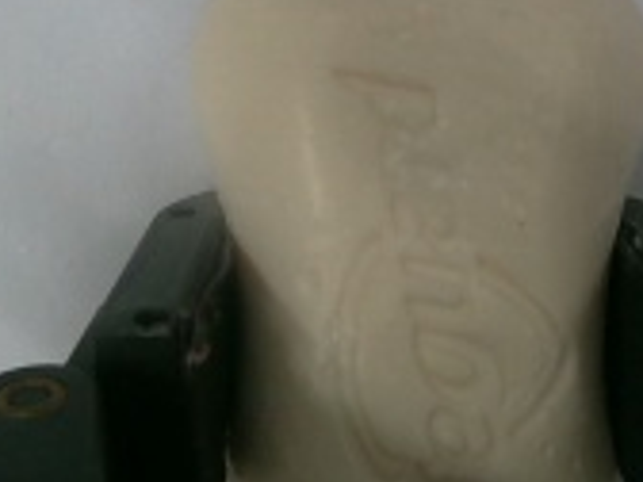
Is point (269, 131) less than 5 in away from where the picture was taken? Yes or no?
yes

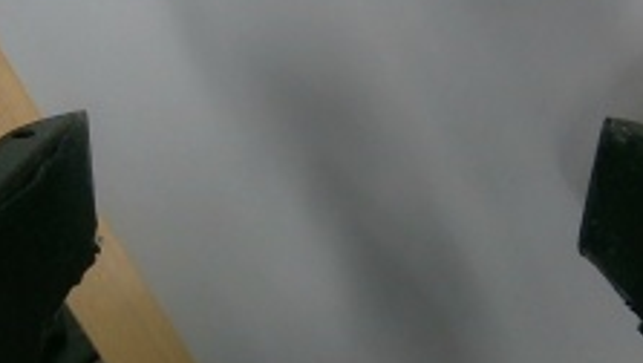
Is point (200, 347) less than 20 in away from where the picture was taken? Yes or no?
yes

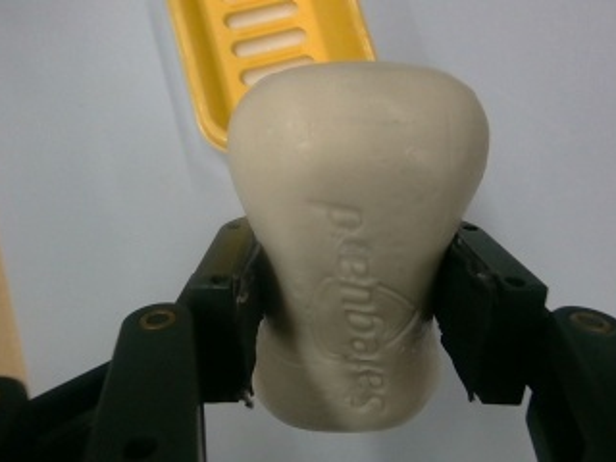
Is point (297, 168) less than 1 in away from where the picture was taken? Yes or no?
no

